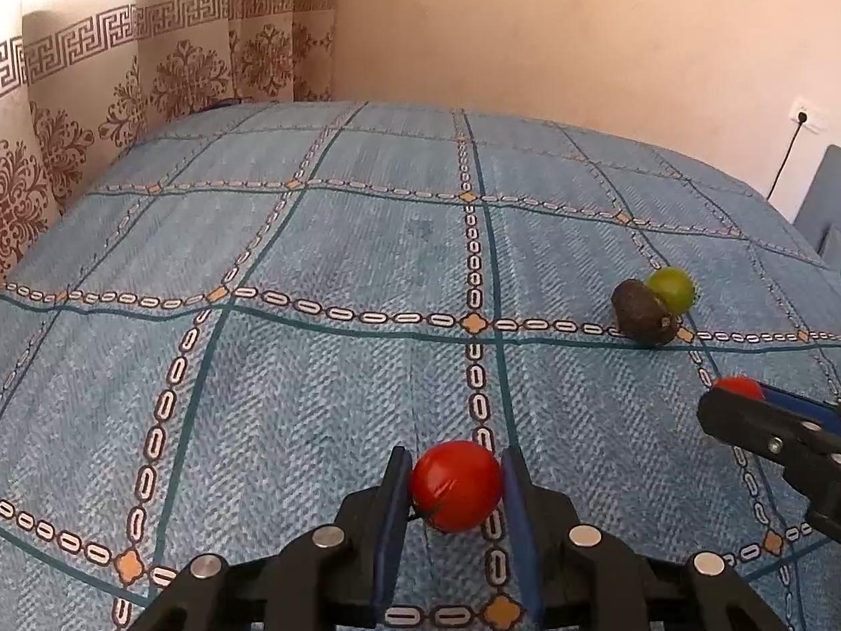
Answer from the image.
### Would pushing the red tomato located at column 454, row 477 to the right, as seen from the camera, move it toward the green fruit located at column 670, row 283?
yes

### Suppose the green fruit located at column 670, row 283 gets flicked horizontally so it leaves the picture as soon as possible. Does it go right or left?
right

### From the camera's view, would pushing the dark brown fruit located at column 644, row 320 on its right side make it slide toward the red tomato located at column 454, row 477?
yes

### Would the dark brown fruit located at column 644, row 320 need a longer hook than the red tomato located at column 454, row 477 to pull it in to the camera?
yes

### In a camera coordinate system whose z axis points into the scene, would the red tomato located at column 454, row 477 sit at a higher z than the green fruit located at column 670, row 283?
no

